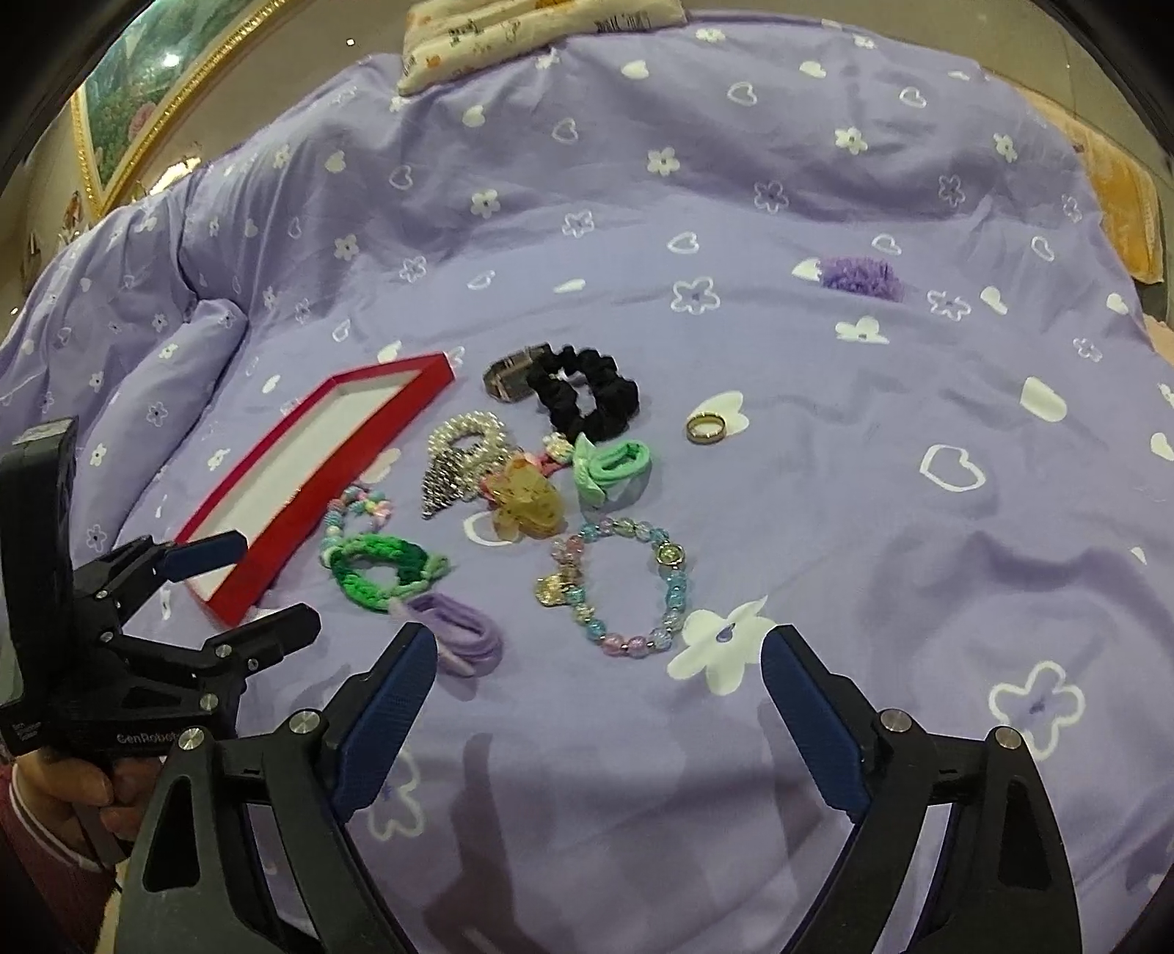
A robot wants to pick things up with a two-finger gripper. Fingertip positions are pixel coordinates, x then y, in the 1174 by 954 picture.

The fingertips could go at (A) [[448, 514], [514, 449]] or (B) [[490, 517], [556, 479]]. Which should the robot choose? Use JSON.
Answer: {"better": "B", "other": "slips"}

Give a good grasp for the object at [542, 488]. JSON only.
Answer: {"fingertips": [[481, 519], [557, 469]]}

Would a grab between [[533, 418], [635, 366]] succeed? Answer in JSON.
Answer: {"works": true}

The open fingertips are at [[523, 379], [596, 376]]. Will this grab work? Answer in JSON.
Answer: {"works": false, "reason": "finger_hits_object"}

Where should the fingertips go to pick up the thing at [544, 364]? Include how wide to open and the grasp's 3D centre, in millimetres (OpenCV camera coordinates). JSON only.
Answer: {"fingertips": [[526, 415], [630, 360]], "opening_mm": 82, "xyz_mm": [-11, -77, 290]}

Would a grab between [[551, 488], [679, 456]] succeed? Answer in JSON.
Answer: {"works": false, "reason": "blocked"}

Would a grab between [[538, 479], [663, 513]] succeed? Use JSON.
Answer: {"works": false, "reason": "slips"}

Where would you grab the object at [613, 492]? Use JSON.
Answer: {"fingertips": [[597, 433], [601, 530]]}

